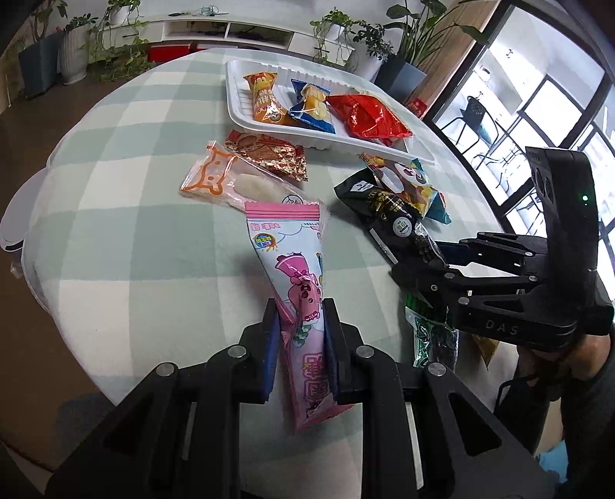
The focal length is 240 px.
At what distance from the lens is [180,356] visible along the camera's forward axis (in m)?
0.103

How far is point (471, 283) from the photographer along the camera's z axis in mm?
121

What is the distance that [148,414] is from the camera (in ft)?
0.142

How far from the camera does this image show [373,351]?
76mm

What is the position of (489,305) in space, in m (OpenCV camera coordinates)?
(0.106, 0.033, 0.100)

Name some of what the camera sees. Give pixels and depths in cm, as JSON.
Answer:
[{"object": "pink snack pack", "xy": [298, 292], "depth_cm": 10.9}]

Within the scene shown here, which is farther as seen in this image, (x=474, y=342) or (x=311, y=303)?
(x=474, y=342)

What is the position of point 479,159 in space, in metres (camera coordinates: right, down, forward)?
(2.137, -1.035, 2.104)

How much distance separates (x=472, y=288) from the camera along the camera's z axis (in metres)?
0.119

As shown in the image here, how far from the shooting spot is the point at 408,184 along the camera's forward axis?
186 mm

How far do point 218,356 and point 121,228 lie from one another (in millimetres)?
113

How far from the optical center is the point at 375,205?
183mm

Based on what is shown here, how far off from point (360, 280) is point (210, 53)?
482mm

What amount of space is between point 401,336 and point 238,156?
0.586 ft

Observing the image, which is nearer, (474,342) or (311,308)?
(311,308)

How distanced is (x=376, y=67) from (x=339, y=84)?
1958 mm

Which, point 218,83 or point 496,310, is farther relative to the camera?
point 218,83

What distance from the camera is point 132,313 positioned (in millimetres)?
103
